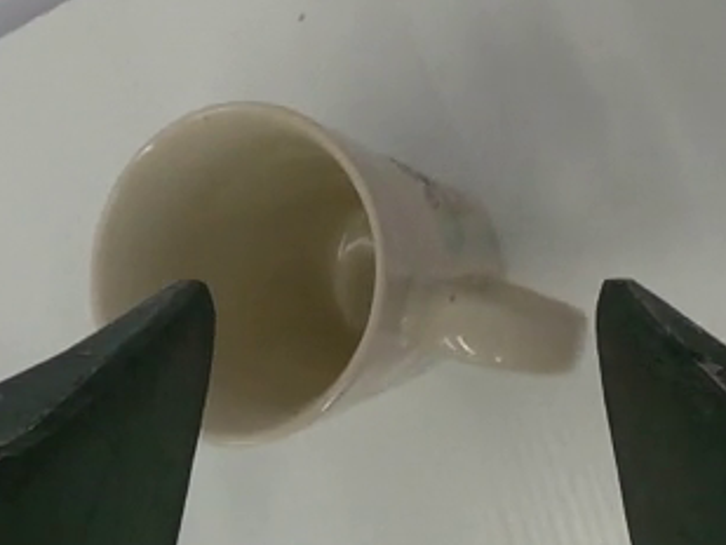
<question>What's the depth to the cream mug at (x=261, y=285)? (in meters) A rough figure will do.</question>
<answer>0.33 meters from the camera.</answer>
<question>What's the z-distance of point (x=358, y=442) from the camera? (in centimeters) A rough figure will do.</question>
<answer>Looks like 39 centimeters.</answer>
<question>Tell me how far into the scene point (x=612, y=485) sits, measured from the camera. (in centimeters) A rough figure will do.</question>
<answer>Roughly 34 centimeters from the viewpoint.</answer>
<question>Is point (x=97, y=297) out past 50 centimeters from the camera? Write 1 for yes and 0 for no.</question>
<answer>0</answer>
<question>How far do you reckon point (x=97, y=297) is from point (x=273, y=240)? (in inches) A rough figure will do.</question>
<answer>~3 inches</answer>
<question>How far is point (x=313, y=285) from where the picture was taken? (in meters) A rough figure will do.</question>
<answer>0.36 meters, roughly.</answer>
